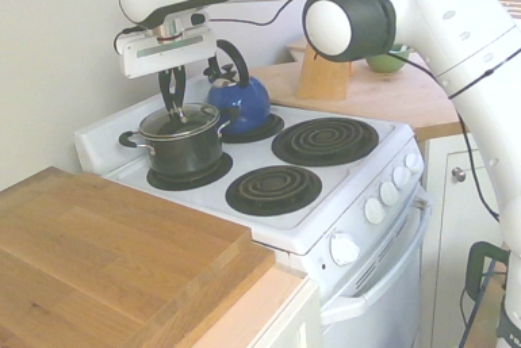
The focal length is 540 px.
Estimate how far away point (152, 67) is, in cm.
106.7
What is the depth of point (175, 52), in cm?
108.0
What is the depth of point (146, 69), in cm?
106.3
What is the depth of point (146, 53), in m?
1.053
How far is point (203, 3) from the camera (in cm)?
80.9
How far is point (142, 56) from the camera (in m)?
1.048
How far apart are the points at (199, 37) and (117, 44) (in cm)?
16.6
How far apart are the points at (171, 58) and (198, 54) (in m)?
0.059
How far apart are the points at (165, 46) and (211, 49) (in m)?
0.100
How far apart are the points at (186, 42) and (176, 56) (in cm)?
3.3
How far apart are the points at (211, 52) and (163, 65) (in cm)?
10.8
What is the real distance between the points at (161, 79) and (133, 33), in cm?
11.3
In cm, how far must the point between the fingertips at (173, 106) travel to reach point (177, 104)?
1.4
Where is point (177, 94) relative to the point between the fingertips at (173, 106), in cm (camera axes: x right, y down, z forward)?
1.2, -2.5, -2.0
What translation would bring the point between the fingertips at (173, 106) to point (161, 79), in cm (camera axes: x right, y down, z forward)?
-1.5, -5.3, -5.3
